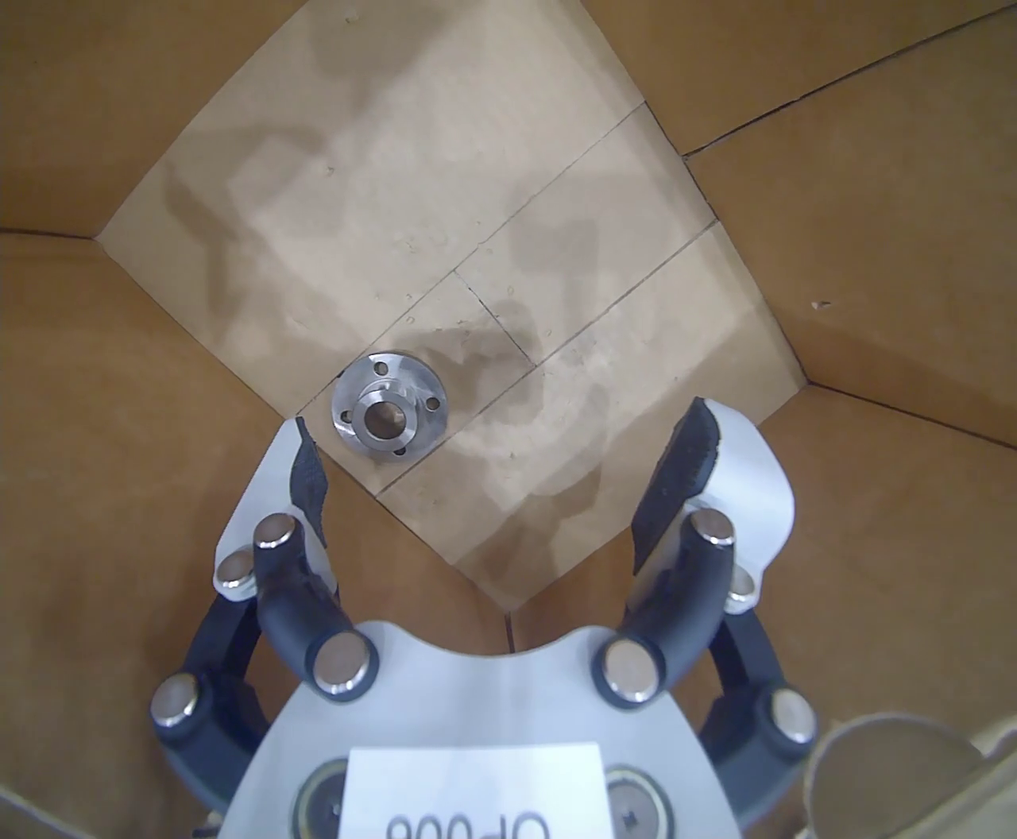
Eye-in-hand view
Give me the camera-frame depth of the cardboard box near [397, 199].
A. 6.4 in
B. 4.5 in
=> A. 6.4 in
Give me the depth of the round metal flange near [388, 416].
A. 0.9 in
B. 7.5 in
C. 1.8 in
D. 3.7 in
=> B. 7.5 in
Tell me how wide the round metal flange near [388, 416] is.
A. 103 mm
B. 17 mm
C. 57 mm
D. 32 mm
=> C. 57 mm
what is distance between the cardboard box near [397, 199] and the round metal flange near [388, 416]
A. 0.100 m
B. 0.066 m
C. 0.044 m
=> A. 0.100 m
